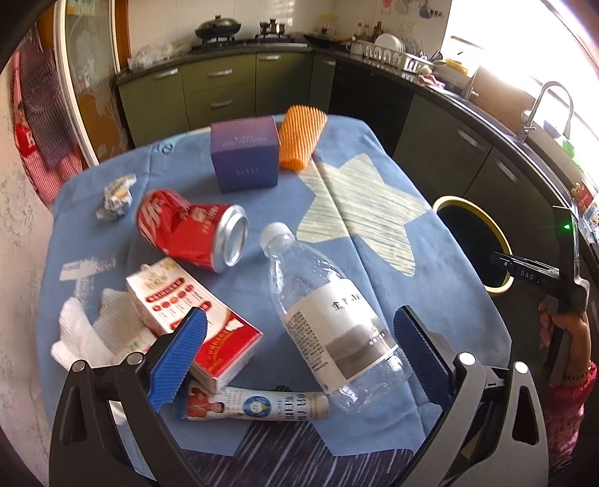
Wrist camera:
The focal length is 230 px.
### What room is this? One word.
Kitchen

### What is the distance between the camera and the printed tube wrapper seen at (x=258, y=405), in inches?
5.1 inches.

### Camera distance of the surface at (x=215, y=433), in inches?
5.0 inches.

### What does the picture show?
A gripper reaches over a cloth-covered table holding a crushed can, a plastic bottle, boxes, a tube and crumpled paper, with cabinets and a person's hand holding another gripper nearby.

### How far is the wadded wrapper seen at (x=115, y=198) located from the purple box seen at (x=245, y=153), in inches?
7.3 inches.

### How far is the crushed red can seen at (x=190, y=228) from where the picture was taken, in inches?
6.9 inches.

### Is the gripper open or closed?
The gripper is open.

